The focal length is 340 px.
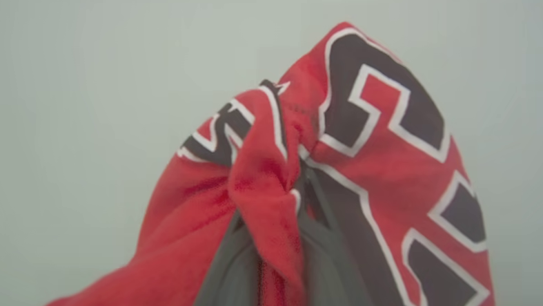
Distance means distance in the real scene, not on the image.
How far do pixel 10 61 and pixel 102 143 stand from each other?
15.9cm

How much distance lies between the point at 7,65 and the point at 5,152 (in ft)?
0.401

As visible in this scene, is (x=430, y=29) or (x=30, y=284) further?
(x=30, y=284)

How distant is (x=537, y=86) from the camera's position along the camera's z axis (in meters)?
0.474

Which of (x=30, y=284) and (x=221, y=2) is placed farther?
(x=30, y=284)

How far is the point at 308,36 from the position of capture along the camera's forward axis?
18.00 inches

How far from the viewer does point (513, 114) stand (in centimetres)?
48.5

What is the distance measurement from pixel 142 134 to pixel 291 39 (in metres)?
0.249

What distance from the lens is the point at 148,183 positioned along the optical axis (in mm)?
512

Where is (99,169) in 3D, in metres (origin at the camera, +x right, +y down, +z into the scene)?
(-0.249, 0.024, 0.507)

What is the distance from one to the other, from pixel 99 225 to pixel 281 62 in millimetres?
366

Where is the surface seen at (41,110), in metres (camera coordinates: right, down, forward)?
(-0.319, -0.060, 0.487)

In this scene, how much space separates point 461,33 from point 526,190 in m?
0.279

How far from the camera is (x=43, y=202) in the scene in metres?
0.521

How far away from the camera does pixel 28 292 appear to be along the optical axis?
56.3 centimetres

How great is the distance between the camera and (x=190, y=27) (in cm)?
45.9

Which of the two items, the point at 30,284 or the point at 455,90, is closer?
the point at 455,90

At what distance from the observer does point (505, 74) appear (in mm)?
470

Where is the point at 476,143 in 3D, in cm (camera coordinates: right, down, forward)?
(31.4, -1.5, 49.5)

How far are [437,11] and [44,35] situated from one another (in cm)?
53.1

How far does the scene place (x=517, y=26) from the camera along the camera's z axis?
1.481 ft
